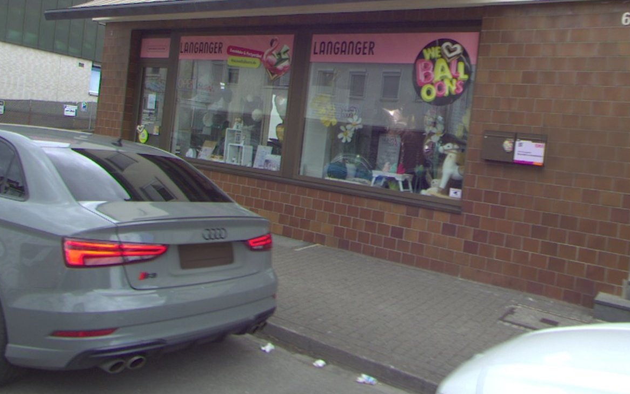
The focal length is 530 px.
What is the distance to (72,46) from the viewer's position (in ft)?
72.0

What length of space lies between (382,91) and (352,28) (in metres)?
8.03

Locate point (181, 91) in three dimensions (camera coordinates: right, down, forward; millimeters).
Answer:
(-2311, -1798, 9714)

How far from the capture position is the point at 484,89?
5.93m

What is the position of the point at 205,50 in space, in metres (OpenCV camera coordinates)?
(-1.78, -2.34, 9.00)

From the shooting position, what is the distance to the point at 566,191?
5.37m

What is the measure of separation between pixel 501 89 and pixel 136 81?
7114 millimetres

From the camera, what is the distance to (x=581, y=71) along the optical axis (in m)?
5.27

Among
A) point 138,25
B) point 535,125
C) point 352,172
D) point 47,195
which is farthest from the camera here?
point 138,25

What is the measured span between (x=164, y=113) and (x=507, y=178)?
6265 mm

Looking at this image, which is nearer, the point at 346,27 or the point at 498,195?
the point at 498,195

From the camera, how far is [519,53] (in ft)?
18.6

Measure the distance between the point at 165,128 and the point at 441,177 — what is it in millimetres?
5023

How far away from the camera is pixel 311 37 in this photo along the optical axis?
25.0 ft

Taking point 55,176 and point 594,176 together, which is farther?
point 594,176

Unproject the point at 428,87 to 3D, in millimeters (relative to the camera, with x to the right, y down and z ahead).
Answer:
(1430, -1325, 6544)

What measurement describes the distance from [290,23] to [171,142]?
10.5 ft

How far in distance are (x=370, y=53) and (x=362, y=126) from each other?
1.15 meters

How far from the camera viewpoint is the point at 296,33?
783cm

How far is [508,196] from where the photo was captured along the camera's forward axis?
5.78m

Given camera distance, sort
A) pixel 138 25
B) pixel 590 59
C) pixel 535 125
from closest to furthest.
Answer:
pixel 590 59 → pixel 535 125 → pixel 138 25

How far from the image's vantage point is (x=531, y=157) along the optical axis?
216 inches
